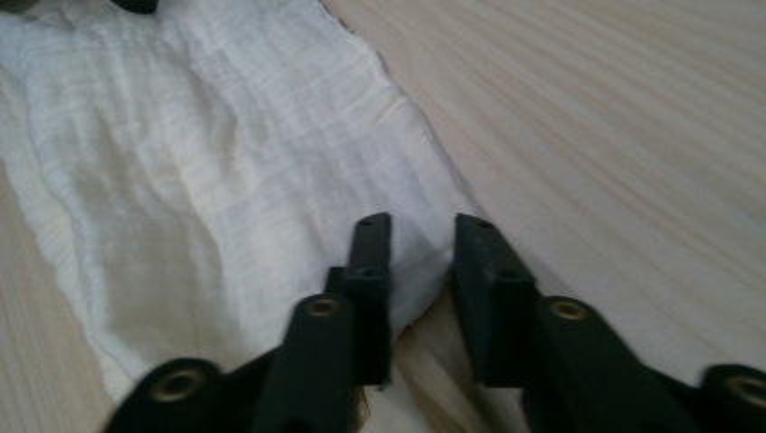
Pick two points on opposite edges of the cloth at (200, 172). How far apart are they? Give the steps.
Real span ≈ 15.6 cm
Opposite edges: (24, 213), (425, 120)
Span in the image = √((425 - 24)² + (213 - 120)²) = 412 px
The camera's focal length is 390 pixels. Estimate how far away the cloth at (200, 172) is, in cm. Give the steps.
Depth = focal length · real span / span in the image = 390 · 15.6 / 412 = 14.8 cm
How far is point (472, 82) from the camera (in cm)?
14.5
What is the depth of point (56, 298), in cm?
13.9
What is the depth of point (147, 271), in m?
0.108
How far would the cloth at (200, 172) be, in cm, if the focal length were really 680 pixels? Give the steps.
Depth = focal length · real span / span in the image = 680 · 15.6 / 412 = 25.7 cm
